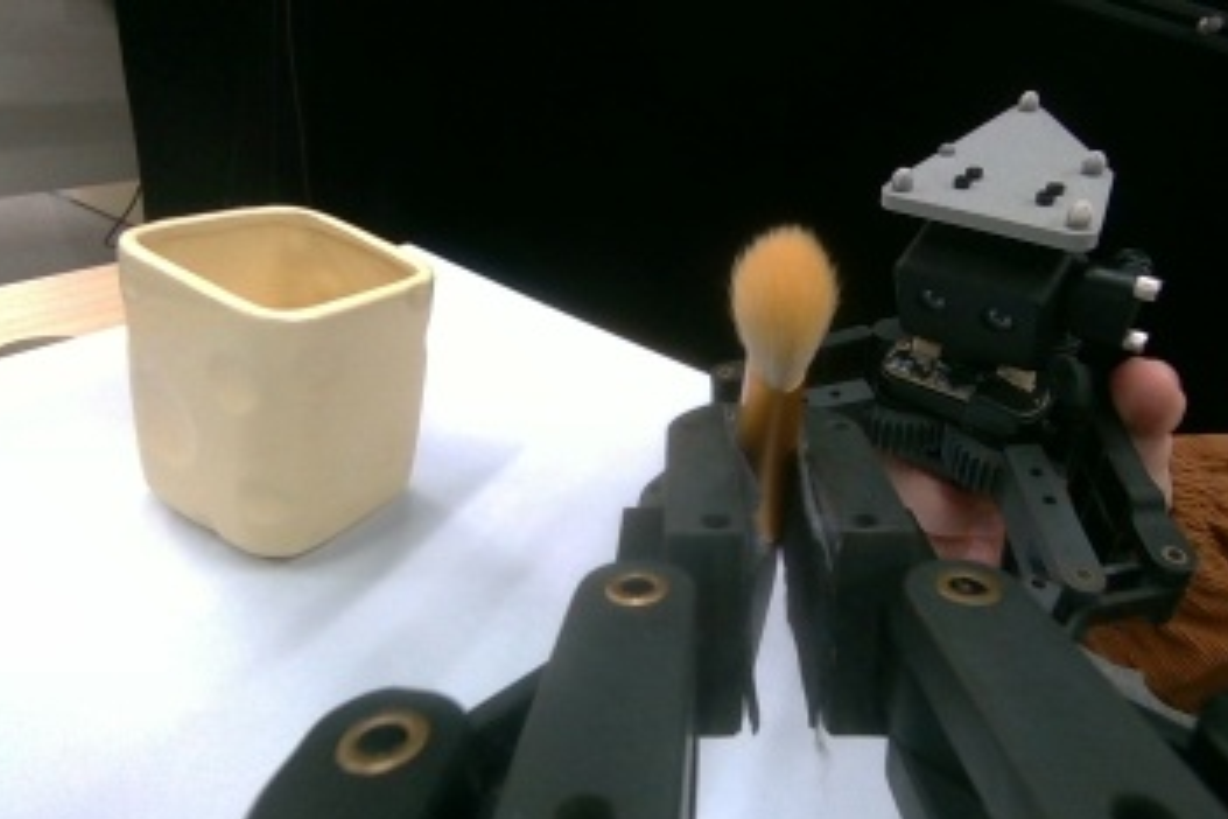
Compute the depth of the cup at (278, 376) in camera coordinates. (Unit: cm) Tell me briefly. The cup at (278, 376) sits about 24.6 centimetres away.
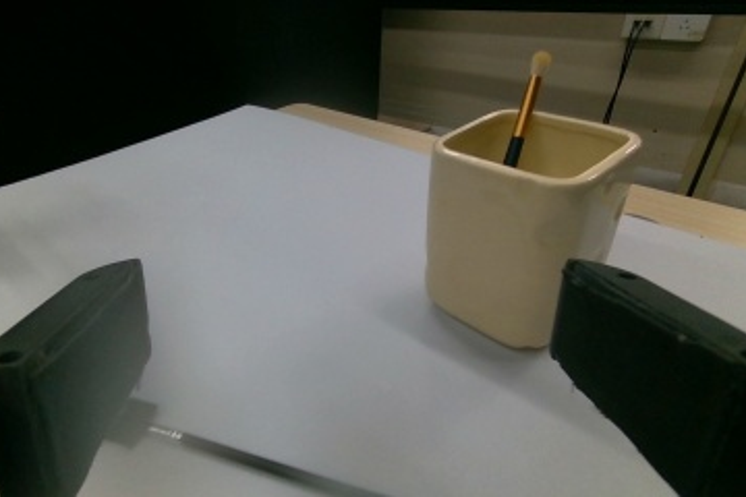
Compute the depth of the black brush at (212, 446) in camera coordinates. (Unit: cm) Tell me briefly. The black brush at (212, 446) sits about 22.5 centimetres away.
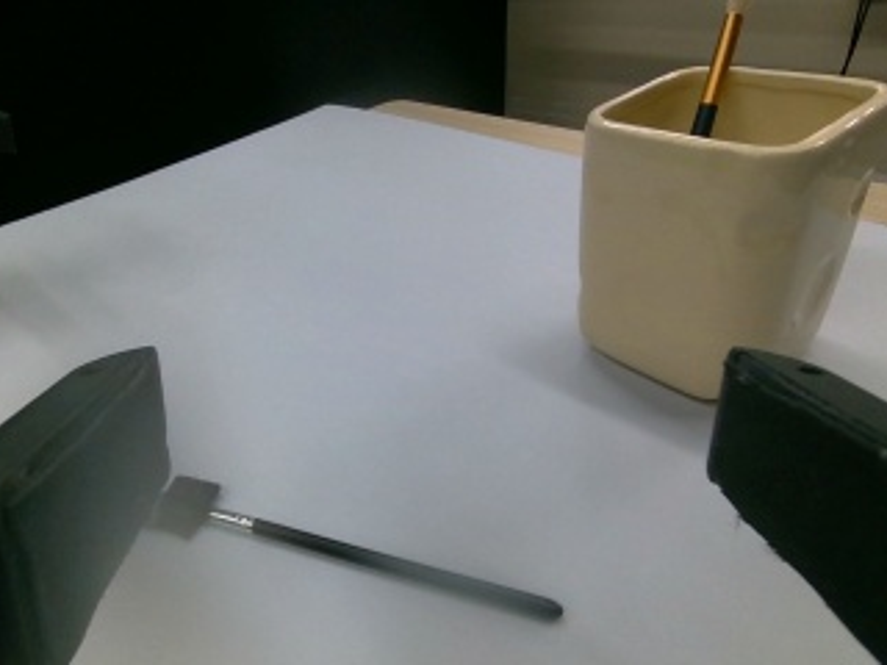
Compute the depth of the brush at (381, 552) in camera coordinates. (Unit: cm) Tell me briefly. The brush at (381, 552) sits about 21.5 centimetres away.
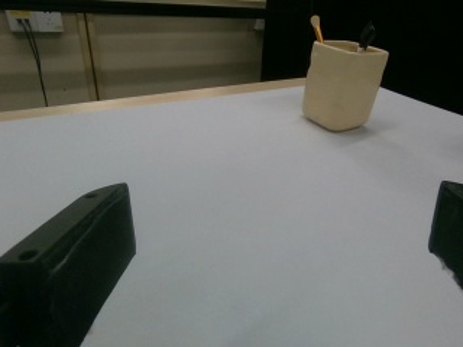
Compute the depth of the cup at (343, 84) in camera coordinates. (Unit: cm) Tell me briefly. The cup at (343, 84) sits about 40.6 centimetres away.
